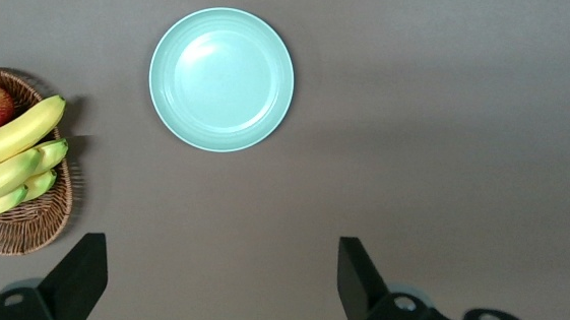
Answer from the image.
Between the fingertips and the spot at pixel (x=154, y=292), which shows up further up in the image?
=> The fingertips.
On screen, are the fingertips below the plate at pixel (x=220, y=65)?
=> Yes.
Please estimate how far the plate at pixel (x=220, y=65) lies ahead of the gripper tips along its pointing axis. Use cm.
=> 40.4 cm.
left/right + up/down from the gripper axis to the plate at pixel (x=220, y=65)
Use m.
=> 0.029 m to the left / 0.090 m up.
